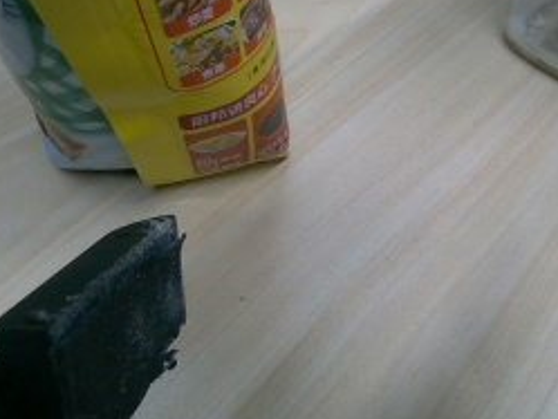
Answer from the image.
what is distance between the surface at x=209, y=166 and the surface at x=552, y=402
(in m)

0.117 m

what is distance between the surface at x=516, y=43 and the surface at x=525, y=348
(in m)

0.142 m

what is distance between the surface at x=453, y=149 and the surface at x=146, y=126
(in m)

0.107 m

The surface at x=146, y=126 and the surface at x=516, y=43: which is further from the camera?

the surface at x=516, y=43

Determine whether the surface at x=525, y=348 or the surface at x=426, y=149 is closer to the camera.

the surface at x=525, y=348

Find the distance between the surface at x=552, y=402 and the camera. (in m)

0.120 m

